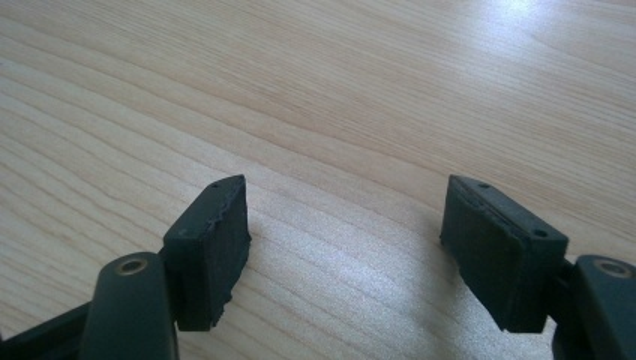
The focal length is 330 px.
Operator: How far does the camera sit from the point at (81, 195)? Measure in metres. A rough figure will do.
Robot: Approx. 0.12 metres
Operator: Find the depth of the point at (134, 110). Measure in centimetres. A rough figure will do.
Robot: Approx. 14 centimetres
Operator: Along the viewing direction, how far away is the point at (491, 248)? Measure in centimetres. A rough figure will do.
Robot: Approx. 7 centimetres
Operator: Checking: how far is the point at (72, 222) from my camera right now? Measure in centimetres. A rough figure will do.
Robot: Approx. 11 centimetres
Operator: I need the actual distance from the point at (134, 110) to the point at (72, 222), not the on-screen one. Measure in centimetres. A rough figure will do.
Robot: Approx. 5 centimetres
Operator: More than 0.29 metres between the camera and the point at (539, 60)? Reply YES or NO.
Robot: NO
